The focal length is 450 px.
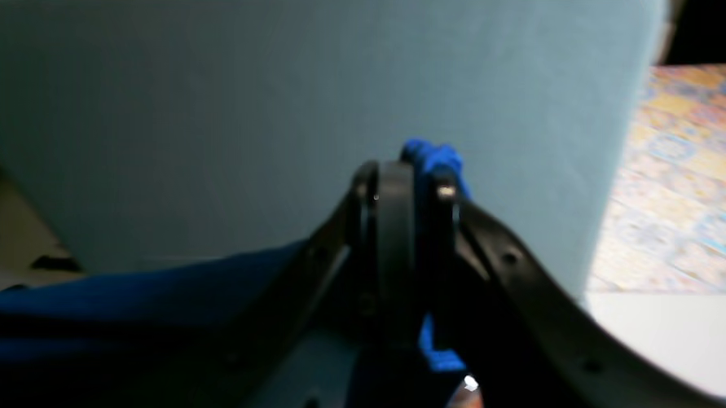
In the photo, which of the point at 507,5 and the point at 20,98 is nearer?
the point at 507,5

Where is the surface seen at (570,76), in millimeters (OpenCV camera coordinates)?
(197, -121, 401)

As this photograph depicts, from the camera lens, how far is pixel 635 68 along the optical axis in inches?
15.25

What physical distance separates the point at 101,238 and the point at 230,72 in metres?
0.344

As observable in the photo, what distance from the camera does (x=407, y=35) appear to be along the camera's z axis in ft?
1.302

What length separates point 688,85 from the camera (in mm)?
963

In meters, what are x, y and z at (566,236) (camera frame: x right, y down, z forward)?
(0.262, 0.042, 0.547)

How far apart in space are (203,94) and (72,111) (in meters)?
0.150

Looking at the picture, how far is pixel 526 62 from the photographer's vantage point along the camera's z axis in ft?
1.306

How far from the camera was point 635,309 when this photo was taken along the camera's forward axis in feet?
1.855

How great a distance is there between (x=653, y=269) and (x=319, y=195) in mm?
486

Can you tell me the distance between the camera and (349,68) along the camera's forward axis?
1.402ft

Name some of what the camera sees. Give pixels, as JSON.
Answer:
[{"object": "t-shirt", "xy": [55, 303]}]

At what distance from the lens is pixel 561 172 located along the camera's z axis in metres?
0.479

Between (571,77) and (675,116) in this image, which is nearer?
(571,77)

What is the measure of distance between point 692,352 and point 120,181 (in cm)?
73.2

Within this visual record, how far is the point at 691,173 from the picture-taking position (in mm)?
741

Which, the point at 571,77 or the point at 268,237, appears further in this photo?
the point at 268,237
